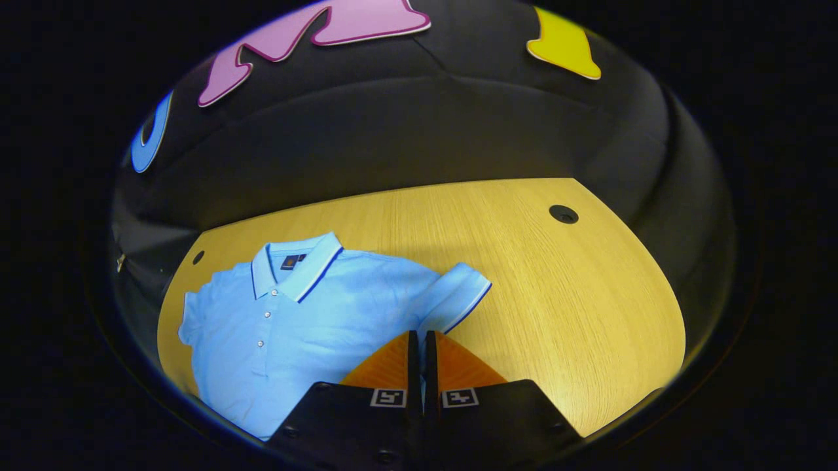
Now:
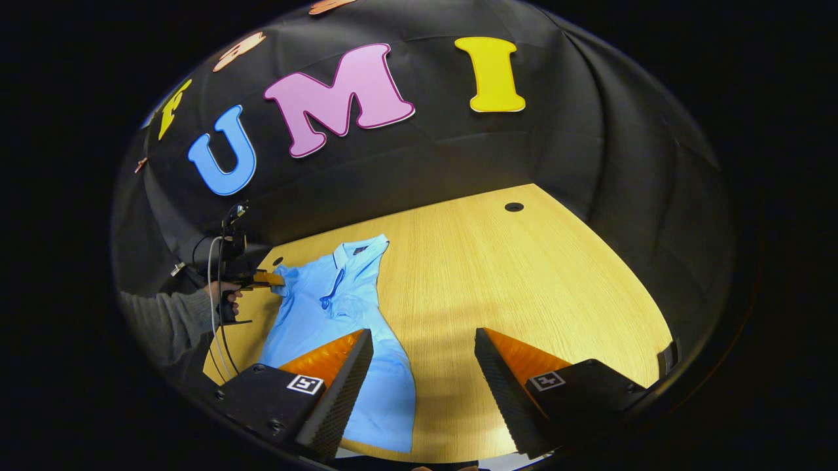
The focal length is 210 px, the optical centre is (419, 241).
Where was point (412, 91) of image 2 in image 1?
[431, 3]
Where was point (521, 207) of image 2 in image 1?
[574, 216]
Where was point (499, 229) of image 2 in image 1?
[555, 260]
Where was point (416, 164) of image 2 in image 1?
[411, 112]
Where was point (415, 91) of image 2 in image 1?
[437, 3]
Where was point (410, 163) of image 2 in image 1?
[401, 108]
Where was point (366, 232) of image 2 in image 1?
[307, 228]
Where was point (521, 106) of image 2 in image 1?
[595, 75]
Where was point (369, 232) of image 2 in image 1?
[310, 229]
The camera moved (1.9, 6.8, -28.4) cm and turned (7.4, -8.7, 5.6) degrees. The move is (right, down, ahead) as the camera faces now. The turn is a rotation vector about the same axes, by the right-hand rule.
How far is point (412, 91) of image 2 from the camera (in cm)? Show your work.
In image 1: (431, 3)
Lens distortion: too large to triangulate
Estimated depth ≈ 40.8 cm
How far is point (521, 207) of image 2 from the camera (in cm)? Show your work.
In image 1: (574, 216)
Lens distortion: too large to triangulate
Estimated depth ≈ 53.3 cm
